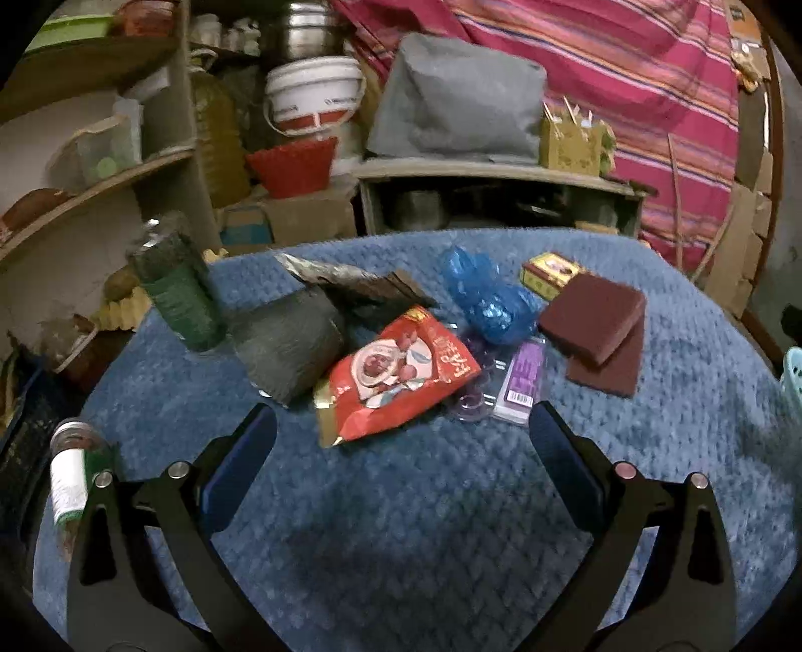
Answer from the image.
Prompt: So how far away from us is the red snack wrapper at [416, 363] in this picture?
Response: 7.2 inches

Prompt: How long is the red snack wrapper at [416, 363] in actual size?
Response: 4.0 inches

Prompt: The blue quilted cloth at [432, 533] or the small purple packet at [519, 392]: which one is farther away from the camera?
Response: The small purple packet

